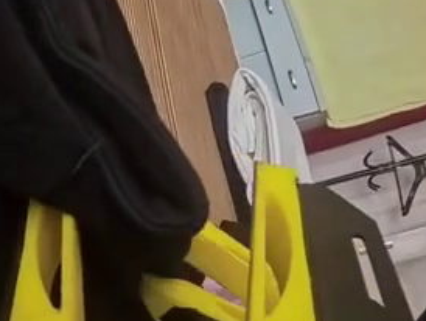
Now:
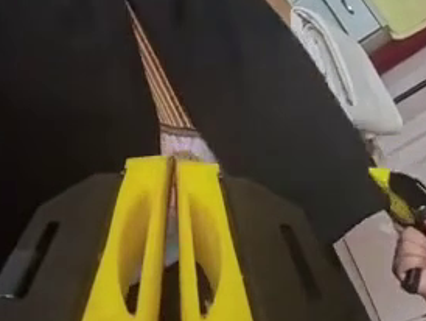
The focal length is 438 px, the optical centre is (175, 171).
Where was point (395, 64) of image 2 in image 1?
[321, 150]
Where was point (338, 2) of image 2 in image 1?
[284, 72]
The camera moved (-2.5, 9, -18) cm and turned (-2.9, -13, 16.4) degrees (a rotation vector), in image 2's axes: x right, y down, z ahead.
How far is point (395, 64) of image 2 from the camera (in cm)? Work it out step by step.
In image 1: (321, 150)
Lens distortion: too large to triangulate
Depth by eye ≈ 267.1 cm
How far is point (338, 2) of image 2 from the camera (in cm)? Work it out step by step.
In image 1: (284, 72)
Lens distortion: too large to triangulate
Depth by eye ≈ 245.1 cm
